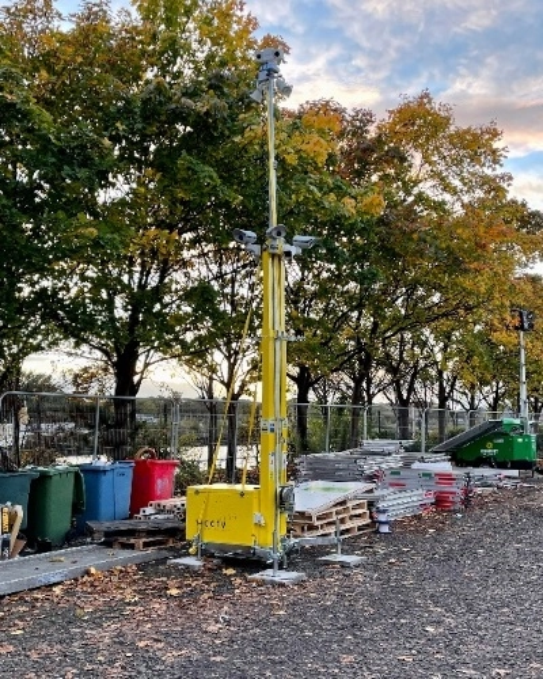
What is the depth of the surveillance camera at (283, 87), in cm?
1023.4
